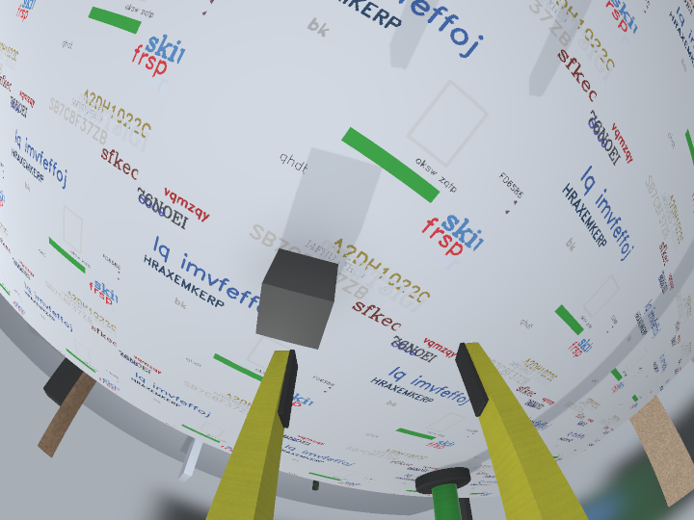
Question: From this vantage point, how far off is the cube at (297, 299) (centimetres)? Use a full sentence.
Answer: From where the picture was taken, the cube at (297, 299) is about 13.5 centimetres away.

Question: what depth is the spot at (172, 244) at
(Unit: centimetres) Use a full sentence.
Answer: In this image, the depth of the spot at (172, 244) is roughly 16.3 centimetres.

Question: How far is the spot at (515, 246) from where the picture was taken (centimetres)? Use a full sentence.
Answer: The camera is separated from the spot at (515, 246) by 15.6 centimetres.

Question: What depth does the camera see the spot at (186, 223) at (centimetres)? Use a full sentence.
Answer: The camera depth at the spot at (186, 223) is 15.5 centimetres.

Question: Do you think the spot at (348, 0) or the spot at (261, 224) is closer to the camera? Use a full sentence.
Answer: Of the spot at (348, 0) and the spot at (261, 224), the one in front from the camera's view is the spot at (348, 0).

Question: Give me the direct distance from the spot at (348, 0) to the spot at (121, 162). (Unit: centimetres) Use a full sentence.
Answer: The distance of the spot at (348, 0) from the spot at (121, 162) is about 15.7 centimetres.

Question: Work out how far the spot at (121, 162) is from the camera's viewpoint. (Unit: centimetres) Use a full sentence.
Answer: The estimated depth of the spot at (121, 162) from the camera is 13.5 centimetres.

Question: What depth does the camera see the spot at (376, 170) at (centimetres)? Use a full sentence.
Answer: The image puts the spot at (376, 170) at a depth of 13.8 centimetres.

